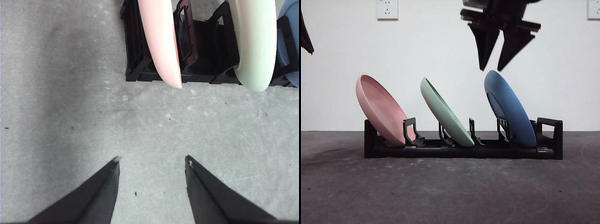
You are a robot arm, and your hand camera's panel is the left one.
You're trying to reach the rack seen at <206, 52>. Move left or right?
right

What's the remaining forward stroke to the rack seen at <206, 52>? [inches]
11.5 in

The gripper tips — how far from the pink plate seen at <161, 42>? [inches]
5.5 in

